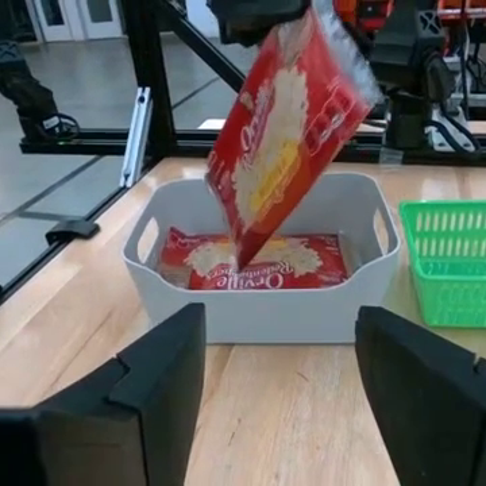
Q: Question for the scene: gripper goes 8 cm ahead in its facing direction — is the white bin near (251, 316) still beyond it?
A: Yes
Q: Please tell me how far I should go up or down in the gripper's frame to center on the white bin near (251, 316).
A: The up/down offset of the white bin near (251, 316) from the tool axis, in the gripper's own frame, is 9.9 cm down.
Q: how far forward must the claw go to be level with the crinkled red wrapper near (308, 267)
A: About 21.4 cm.
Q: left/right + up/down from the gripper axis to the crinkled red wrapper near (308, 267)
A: It's 4.4 cm to the right and 7.9 cm down in the gripper's frame.
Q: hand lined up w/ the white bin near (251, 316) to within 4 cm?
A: No
